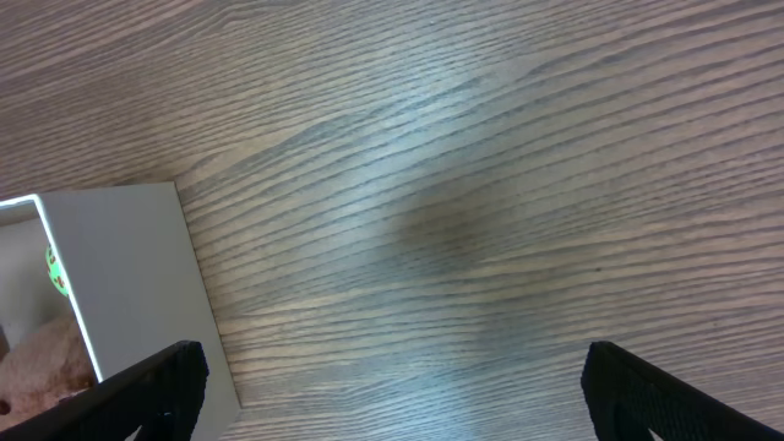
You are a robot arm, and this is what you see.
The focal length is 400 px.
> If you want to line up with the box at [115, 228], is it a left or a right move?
Left.
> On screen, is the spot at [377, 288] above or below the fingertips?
Above.
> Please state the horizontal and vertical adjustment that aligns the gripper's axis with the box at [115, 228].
Left by 158 millimeters / down by 28 millimeters.
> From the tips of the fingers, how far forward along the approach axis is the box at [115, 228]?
131 millimeters.
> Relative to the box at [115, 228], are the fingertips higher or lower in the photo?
Lower.
